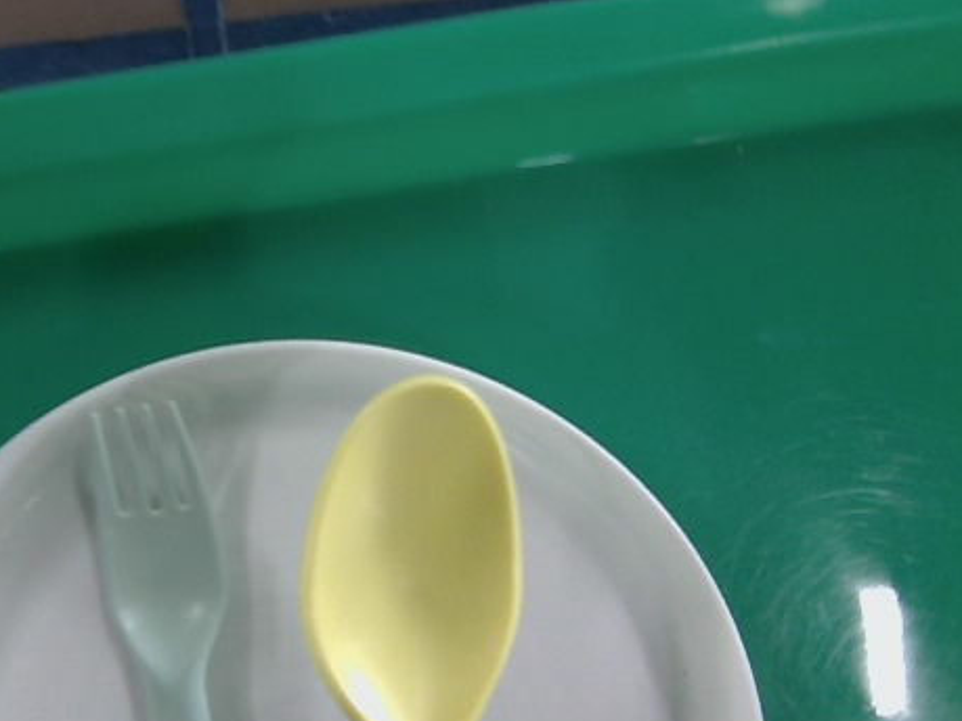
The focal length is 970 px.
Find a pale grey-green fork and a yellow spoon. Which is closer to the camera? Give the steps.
Pale grey-green fork: at (164, 604), depth ≈ 20.2 cm
Yellow spoon: at (411, 571), depth ≈ 15.7 cm
Depths: 15.7 < 20.2
Closer to the camera: yellow spoon
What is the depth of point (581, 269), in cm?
21.1
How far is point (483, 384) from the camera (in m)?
0.190
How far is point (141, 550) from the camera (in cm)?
20.2
